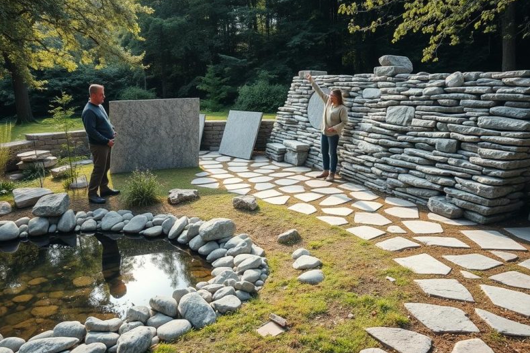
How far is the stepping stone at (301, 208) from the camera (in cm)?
492.2
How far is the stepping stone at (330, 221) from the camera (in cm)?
443.4
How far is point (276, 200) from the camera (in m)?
5.320
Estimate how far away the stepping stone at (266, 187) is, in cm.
606.2
